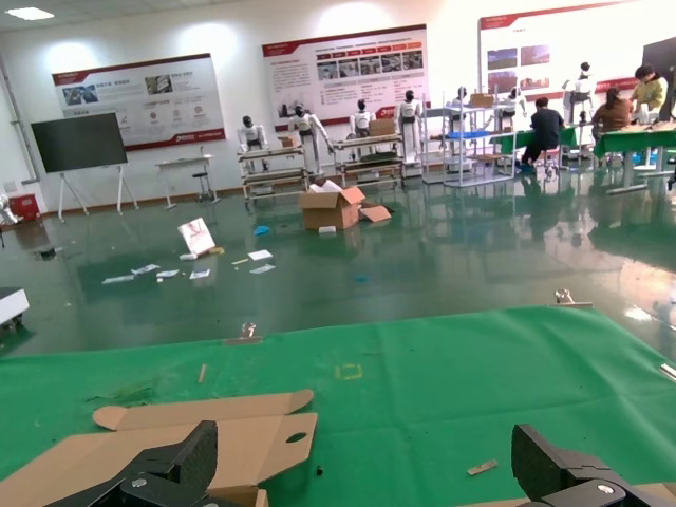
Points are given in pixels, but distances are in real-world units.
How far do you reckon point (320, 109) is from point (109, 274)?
It's about 417.6 cm.
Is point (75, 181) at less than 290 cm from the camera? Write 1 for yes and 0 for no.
0
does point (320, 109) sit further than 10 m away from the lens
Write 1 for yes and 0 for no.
0
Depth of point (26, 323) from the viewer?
306.9 cm, roughly.
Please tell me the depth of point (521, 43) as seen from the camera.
It's 607.5 cm away.
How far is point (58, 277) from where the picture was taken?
Somewhere near 404.2 cm.
